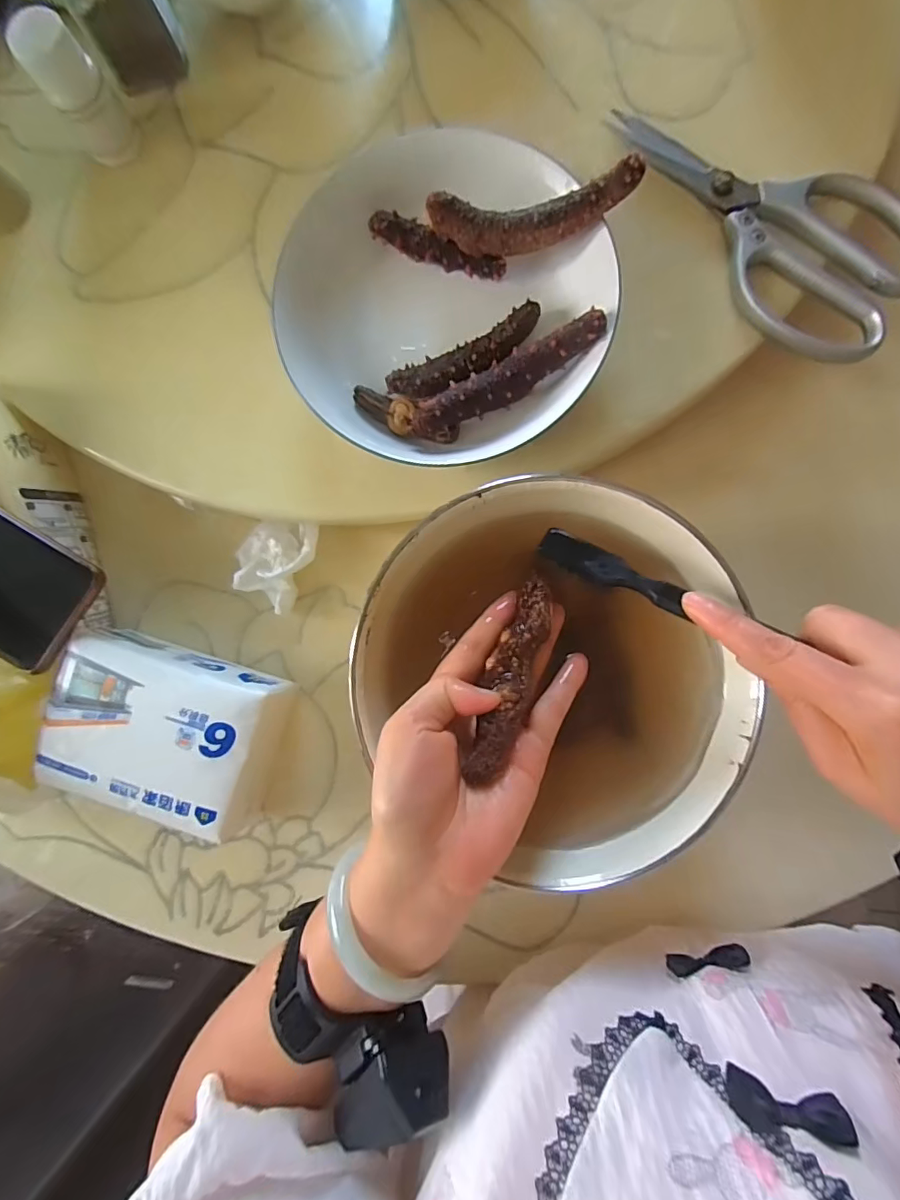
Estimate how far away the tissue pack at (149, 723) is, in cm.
31.9
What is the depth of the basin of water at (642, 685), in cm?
29.2
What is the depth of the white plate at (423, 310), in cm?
29.1
